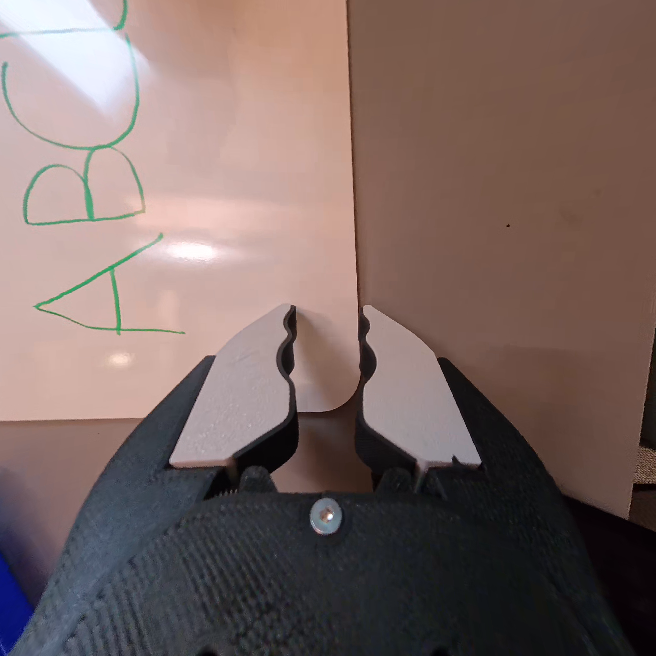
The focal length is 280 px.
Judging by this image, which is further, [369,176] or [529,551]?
[369,176]

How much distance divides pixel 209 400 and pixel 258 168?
0.12 m

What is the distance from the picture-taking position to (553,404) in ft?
0.48

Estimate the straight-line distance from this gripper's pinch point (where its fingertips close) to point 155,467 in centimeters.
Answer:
10.0

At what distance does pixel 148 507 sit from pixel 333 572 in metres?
0.04

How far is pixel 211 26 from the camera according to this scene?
0.14 meters

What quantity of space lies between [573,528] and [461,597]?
0.095 feet

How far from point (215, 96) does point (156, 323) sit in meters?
0.12

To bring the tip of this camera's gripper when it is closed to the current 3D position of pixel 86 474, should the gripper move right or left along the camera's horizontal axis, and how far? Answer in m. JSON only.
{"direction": "left", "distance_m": 0.141}

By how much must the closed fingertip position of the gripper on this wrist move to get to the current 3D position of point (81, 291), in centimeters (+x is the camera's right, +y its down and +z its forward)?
(-13.7, -1.1, 1.0)

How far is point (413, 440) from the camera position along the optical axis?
67 millimetres

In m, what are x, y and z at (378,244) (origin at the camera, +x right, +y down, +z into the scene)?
(0.026, -0.044, 0.145)

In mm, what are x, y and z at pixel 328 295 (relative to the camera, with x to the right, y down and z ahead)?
(0, -17, 147)

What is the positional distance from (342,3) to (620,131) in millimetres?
151

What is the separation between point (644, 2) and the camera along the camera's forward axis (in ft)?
0.43

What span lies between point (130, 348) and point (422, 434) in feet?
0.53

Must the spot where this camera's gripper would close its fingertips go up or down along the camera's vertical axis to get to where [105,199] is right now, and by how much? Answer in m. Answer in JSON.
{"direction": "up", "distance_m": 0.061}

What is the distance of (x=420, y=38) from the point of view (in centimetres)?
13.7

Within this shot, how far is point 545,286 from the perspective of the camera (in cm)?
14.2

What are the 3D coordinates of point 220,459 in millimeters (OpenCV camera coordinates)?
(-25, 30, 63)

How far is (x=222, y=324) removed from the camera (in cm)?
15.1

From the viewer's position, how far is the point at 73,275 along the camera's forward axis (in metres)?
0.15

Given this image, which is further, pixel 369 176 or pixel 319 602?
pixel 369 176

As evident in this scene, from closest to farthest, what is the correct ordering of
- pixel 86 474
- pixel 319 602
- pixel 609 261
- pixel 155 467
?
pixel 319 602 < pixel 155 467 < pixel 609 261 < pixel 86 474

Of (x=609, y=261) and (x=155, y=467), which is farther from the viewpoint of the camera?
(x=609, y=261)

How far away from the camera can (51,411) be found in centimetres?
16.0

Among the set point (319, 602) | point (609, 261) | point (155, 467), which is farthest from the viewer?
point (609, 261)
